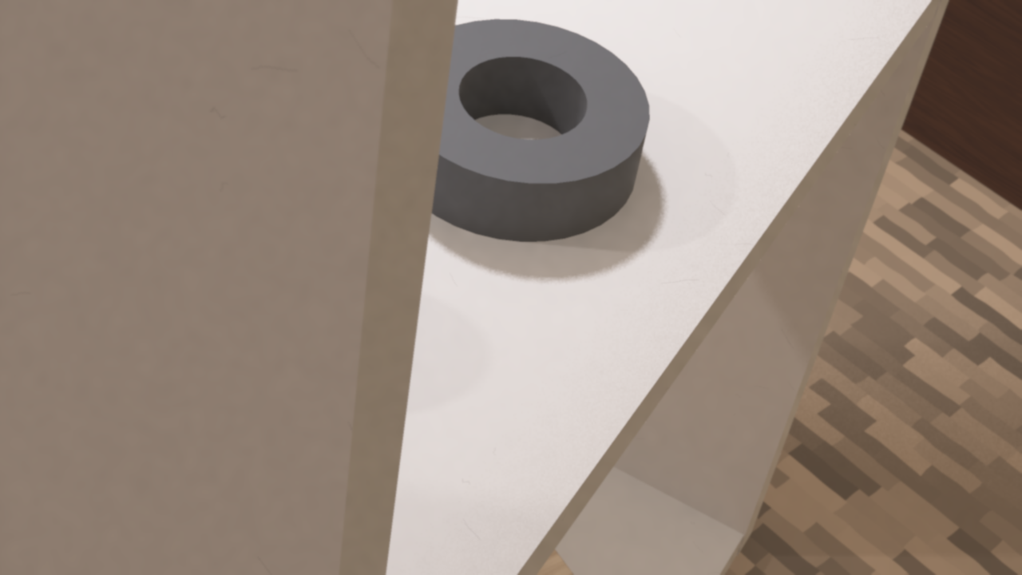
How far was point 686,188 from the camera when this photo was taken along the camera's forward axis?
43.9 cm

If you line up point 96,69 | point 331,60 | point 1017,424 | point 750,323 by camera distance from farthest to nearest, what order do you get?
point 1017,424 → point 750,323 → point 96,69 → point 331,60

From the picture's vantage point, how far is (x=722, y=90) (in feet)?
1.538

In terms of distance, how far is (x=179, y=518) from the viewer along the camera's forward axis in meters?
0.253

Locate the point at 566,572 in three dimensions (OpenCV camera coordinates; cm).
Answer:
(2.1, 10.6, 64.2)

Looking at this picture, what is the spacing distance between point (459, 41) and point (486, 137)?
3.7cm

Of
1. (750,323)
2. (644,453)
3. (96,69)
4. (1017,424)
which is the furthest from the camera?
(1017,424)

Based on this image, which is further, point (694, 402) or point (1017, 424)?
point (1017, 424)

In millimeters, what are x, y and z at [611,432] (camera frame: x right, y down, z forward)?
(22, 32, 378)

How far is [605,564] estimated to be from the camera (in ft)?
2.297

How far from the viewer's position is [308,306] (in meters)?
0.207

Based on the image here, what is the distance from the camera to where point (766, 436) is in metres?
0.678

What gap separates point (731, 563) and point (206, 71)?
1.859ft

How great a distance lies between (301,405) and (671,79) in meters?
0.269

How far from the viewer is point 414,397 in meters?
0.378

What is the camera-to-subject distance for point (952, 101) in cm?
222.3

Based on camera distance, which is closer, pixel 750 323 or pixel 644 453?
pixel 750 323

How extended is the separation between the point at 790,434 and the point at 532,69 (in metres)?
0.382

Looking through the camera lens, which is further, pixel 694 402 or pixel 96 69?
pixel 694 402

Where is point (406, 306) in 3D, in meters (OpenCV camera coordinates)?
(-0.013, 0.002, 0.215)

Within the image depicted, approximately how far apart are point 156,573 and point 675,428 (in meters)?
0.452

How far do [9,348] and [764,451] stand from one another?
0.471 metres

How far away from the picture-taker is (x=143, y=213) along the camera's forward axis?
0.213 m
